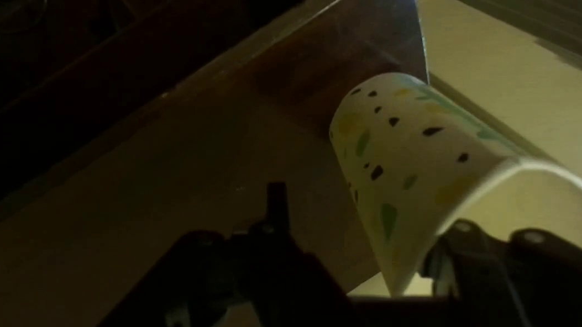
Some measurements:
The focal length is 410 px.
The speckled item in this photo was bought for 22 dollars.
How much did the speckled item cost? 22 dollars
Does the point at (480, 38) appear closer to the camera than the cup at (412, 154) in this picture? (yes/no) No.
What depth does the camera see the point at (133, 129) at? About 17.0 centimeters.
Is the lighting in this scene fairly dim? Yes, much of the scene is dark.
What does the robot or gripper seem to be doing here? Handling a patterned cup
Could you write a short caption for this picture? A pale cup with colorful speckles tilts beside a dark gripper in a dimly lit spot.
